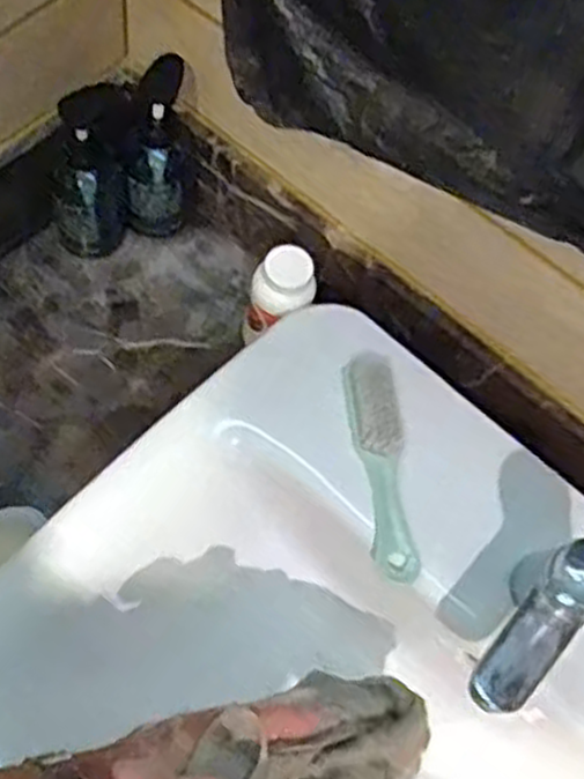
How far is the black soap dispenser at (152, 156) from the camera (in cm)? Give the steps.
Opposite edges: (156, 57), (155, 237)
Physical span ≈ 16.3 cm
Span in the image = √((156 - 155)² + (237 - 57)²) = 180 px
Focal length ≈ 900 px
Depth = focal length · physical span / span in the image = 900 · 16.3 / 180 = 81.5 cm
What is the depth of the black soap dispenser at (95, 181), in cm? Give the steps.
Opposite edges: (93, 85), (87, 258)
Physical span ≈ 15.5 cm
Span in the image = √((93 - 87)² + (258 - 85)²) = 173 px
Depth = focal length · physical span / span in the image = 900 · 15.5 / 173 = 80.6 cm
